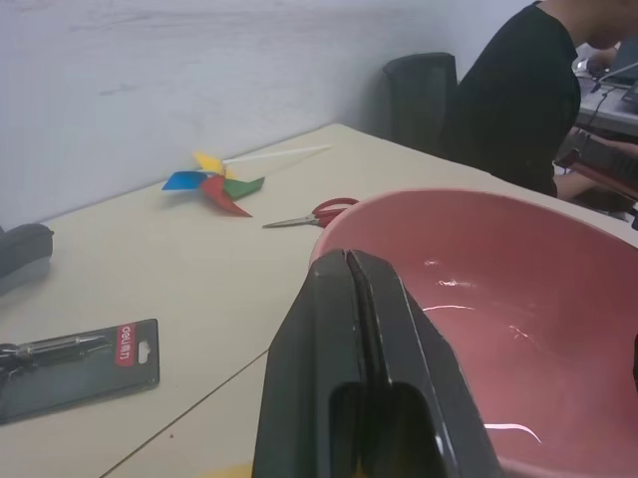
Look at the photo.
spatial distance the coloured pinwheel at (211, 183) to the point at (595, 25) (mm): 841
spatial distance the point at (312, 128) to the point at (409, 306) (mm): 911
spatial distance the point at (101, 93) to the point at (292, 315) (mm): 632
